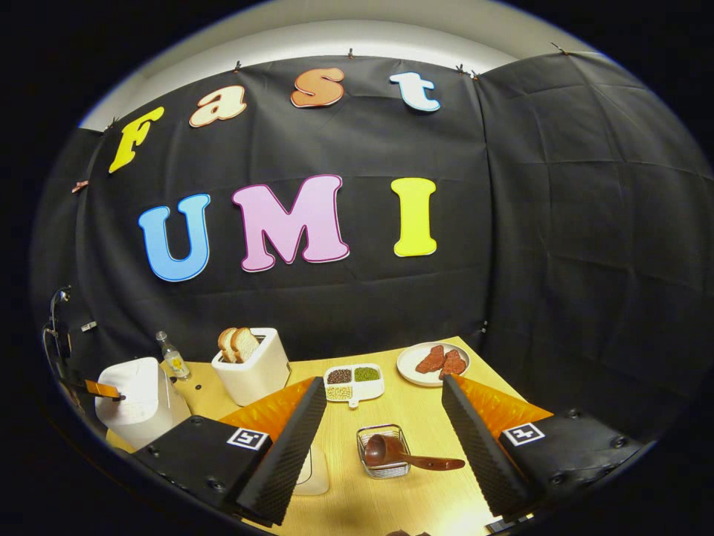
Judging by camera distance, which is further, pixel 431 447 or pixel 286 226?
pixel 286 226

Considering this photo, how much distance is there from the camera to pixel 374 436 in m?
0.288

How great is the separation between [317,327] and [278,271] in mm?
249

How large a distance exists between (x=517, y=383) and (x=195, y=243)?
136.3 centimetres

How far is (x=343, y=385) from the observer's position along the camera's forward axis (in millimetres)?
540

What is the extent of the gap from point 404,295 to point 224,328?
654mm

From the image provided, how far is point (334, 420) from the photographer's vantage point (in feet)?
1.392

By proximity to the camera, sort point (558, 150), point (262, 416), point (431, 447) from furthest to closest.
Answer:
1. point (558, 150)
2. point (431, 447)
3. point (262, 416)

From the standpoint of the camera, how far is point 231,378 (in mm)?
429

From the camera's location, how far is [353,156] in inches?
28.06

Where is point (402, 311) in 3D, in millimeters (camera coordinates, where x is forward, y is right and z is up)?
(823, 161, -175)

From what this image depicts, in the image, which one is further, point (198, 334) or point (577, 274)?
point (198, 334)

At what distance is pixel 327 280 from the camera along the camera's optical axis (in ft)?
2.496

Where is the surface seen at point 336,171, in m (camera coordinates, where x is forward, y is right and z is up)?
(0.710, -0.072, 0.350)

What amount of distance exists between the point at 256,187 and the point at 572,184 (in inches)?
41.55

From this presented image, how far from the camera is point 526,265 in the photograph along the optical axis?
0.729 m

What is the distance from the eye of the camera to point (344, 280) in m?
0.769

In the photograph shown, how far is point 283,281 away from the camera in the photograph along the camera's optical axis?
29.07 inches

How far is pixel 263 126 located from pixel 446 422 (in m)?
1.065

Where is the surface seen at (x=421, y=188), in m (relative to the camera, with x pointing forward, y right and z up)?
(0.765, 0.217, 0.314)

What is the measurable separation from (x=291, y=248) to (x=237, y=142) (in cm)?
46.8

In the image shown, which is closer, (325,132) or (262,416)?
(262,416)

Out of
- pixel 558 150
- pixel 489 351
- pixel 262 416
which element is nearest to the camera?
pixel 262 416
